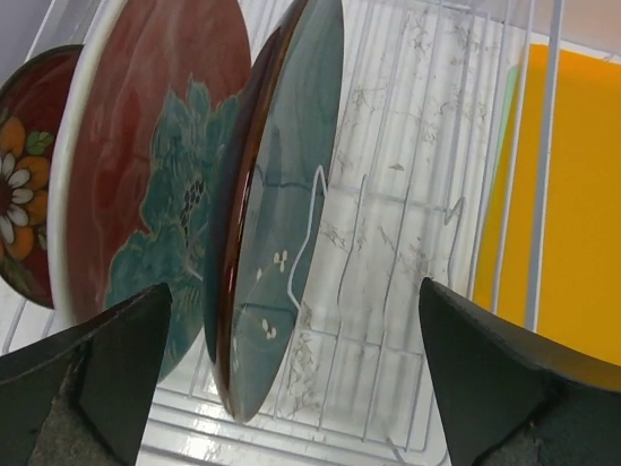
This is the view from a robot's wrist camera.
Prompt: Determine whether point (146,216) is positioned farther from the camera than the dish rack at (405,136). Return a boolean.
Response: False

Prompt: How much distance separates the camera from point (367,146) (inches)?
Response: Point (367,146) sits about 14.7 in away.

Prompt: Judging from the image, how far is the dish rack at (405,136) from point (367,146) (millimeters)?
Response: That's roughly 35 mm.

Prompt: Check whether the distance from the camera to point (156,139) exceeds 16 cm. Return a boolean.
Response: True

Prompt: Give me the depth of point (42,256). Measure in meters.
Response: Close to 0.240 m.

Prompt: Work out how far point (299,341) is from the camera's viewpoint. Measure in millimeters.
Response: Around 328 mm.

